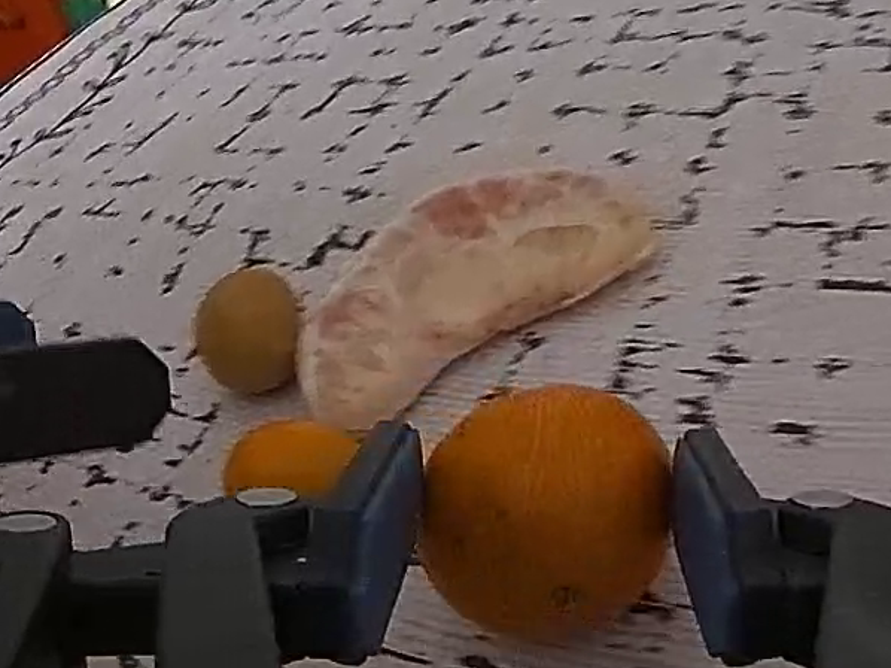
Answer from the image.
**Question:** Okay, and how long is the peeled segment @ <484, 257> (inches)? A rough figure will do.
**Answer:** 3

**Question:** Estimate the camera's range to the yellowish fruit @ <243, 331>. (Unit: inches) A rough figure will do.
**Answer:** 9

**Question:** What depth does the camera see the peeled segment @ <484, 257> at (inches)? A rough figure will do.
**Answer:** 10

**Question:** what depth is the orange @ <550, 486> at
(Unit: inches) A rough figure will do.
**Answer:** 5

